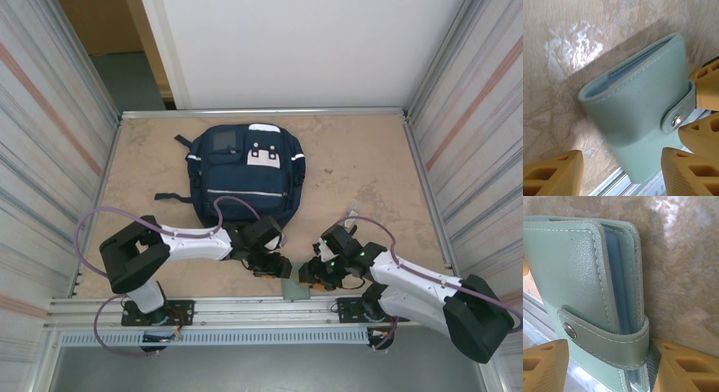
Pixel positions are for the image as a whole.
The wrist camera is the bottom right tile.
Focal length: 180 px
The distance separating the snap strap @ (599, 337) from the fingertips is 2.5 cm.
